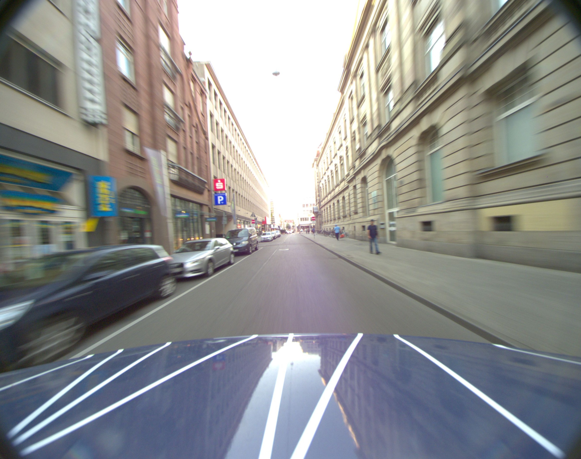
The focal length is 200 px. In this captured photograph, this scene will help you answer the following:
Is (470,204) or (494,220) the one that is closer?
(494,220)

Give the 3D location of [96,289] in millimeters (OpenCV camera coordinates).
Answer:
(-3104, 911, 3254)

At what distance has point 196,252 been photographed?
30.4 ft

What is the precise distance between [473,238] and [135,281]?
9997 millimetres

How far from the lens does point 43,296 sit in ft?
9.22

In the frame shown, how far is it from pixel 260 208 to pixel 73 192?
45.5m

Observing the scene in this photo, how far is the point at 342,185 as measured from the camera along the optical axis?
94.2 ft

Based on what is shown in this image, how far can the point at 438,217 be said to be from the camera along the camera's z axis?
867cm

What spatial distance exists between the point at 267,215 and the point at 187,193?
5354 cm

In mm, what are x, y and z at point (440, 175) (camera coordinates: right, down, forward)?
(6932, -2621, 9500)

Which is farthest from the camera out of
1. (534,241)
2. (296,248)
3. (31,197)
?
(296,248)

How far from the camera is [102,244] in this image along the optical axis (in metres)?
8.40

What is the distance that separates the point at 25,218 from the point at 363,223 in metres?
18.4

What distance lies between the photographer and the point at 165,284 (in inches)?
205

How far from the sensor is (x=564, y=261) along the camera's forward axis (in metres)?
4.88

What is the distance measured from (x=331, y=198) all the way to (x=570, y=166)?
31.3 m

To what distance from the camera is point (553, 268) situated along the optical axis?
16.7 feet

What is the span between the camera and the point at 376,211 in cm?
1560

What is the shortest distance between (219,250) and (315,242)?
51.6ft

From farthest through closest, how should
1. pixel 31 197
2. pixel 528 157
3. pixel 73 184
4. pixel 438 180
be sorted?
pixel 438 180
pixel 73 184
pixel 31 197
pixel 528 157

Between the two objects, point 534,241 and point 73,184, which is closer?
point 534,241

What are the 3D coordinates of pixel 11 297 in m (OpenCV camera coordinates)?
(-3.94, 0.93, 2.87)

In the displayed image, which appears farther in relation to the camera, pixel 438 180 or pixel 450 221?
pixel 438 180
